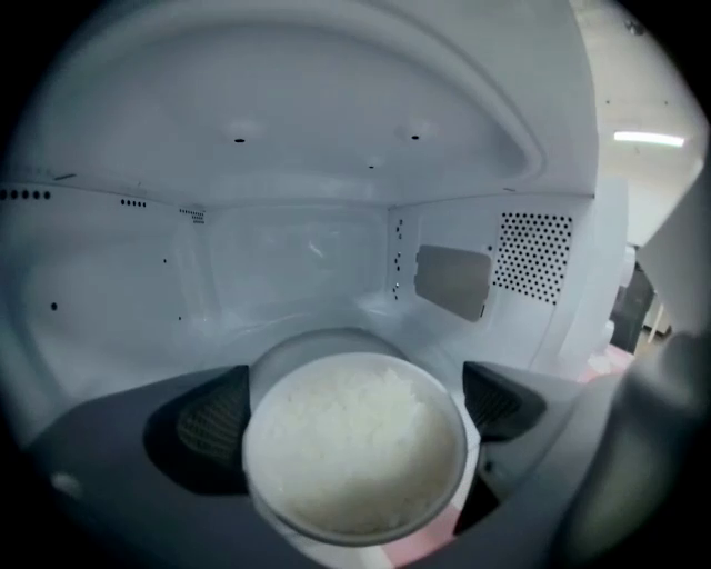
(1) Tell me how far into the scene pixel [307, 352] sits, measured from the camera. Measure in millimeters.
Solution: Roughly 182 mm from the viewpoint.
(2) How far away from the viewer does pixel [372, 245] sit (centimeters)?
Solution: 27.2 cm, roughly.
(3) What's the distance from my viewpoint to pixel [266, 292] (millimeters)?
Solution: Depth: 227 mm.
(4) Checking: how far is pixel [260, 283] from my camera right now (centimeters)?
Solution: Roughly 22.1 cm.
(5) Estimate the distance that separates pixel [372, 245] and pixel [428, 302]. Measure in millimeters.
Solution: Close to 128 mm.
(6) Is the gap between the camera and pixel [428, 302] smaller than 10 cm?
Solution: nope
